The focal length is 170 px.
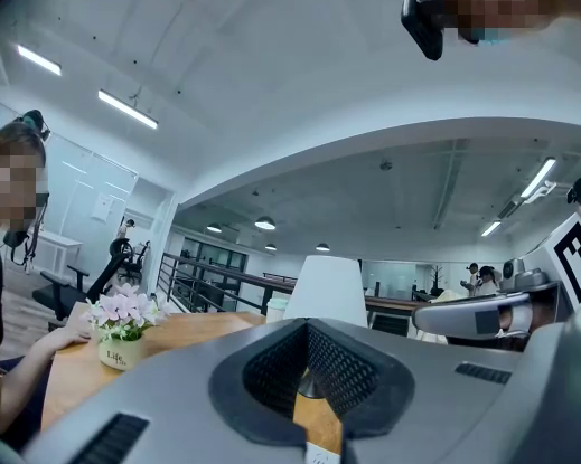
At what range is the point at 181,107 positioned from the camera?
8.590ft

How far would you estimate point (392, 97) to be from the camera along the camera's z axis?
3.467ft

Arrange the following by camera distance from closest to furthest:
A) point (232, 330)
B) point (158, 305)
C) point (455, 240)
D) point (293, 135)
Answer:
point (158, 305), point (232, 330), point (293, 135), point (455, 240)

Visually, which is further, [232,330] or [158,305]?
[232,330]

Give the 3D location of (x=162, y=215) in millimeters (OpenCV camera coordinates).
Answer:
(-2879, -382, 3391)

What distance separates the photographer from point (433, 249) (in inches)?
160.65

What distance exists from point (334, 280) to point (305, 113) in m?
2.010

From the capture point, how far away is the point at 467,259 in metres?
3.412

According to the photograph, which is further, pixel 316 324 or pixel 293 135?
pixel 293 135

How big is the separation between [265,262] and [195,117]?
4671 mm

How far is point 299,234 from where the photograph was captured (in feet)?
19.549

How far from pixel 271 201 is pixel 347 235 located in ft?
9.032

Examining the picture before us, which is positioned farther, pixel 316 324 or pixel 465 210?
pixel 465 210

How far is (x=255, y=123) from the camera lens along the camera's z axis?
2.399m

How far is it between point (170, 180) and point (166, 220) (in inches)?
33.77

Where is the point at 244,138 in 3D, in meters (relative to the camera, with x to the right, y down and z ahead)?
(-0.746, -1.480, 2.467)

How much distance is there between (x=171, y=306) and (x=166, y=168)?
2729 millimetres

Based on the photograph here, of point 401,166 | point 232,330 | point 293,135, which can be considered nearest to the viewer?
point 232,330

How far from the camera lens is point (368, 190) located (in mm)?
3455

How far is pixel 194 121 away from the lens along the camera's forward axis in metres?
2.927

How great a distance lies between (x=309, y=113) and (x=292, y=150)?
1.862 ft

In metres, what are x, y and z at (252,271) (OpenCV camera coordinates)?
(-1.344, 1.366, 5.816)

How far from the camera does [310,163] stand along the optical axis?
5.193 feet
